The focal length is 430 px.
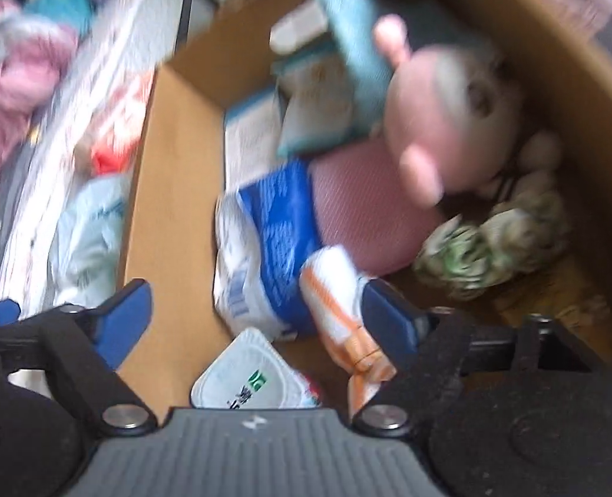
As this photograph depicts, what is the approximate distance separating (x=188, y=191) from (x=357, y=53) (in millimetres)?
174

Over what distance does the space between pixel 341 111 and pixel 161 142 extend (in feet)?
0.497

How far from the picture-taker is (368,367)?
230 mm

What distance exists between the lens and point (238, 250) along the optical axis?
0.322m

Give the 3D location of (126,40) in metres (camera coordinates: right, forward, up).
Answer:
(-0.467, 0.999, 0.540)

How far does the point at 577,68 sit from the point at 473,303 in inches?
5.50

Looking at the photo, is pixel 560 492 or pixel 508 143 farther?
pixel 508 143

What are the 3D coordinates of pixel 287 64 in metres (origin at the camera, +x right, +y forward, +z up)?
(-0.016, 0.408, 0.180)

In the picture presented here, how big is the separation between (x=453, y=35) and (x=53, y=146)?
71.4cm

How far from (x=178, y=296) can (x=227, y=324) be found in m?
0.048

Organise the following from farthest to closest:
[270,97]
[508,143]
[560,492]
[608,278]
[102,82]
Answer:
[102,82] > [270,97] > [508,143] > [608,278] > [560,492]

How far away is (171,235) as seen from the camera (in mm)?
311

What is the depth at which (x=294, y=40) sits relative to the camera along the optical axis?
39.8 cm

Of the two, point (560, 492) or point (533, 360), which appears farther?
point (533, 360)

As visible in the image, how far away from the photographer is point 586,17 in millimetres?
331

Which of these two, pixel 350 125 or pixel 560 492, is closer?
pixel 560 492

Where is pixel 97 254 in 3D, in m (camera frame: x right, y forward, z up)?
(-0.158, 0.312, -0.008)

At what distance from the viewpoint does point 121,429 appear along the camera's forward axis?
55 millimetres

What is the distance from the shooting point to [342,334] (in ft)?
0.800

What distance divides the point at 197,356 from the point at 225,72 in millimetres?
285

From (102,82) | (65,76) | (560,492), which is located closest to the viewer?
(560,492)

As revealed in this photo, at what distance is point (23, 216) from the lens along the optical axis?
0.603m

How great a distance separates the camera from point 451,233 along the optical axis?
206mm
